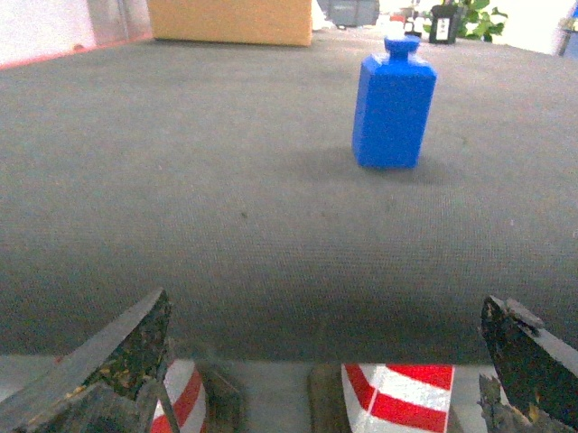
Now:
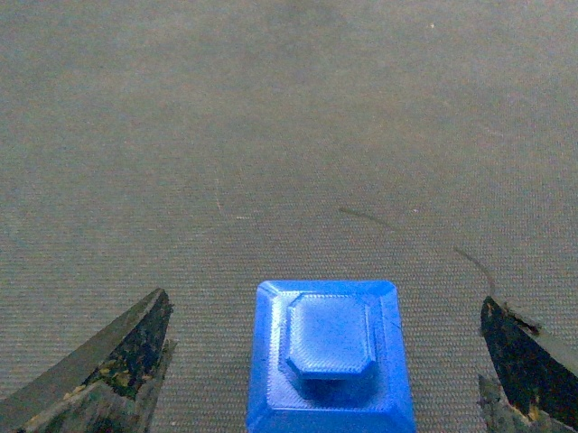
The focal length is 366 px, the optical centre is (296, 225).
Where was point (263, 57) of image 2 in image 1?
[317, 83]
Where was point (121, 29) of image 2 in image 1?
[222, 72]
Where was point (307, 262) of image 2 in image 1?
hidden
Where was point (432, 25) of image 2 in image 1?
hidden
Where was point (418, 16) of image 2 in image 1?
hidden
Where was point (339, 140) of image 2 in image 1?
hidden
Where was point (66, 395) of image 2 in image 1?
on the gripper
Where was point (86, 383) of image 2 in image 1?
on the gripper
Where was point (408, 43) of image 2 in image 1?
hidden
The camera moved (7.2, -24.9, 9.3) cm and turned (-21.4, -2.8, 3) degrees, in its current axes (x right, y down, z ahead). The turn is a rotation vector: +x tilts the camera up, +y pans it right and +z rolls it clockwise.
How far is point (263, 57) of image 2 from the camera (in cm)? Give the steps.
In image 1: (317, 83)
Lens distortion: small
With the camera's turn undone = (317, 83) rotated by (21.4, 2.8, -3) degrees = (330, -115)
Disparity in y = -115 − 57 = -172 px
Pixels from centre = -115 − 225 = -340 px
Depth = (focal length × move down − pixels from centre × move ahead) ÷ disparity = (366 × (-24.9) − (-340) × 9.3) ÷ (-172) = (-9113.4 − (-3162)) ÷ (-172) = -5951.4 ÷ (-172) = 34.6 cm
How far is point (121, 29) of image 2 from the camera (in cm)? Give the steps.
In image 1: (222, 72)
Lens distortion: small
With the camera's turn undone = (222, 72) rotated by (21.4, 2.8, -3) degrees = (209, -121)
Disparity in y = -121 − 29 = -150 px
Pixels from centre = -121 − 225 = -346 px
Depth = (focal length × move down − pixels from centre × move ahead) ÷ disparity = (366 × (-24.9) − (-346) × 9.3) ÷ (-150) = (-9113.4 − (-3217.8)) ÷ (-150) = -5895.6 ÷ (-150) = 39.3 cm
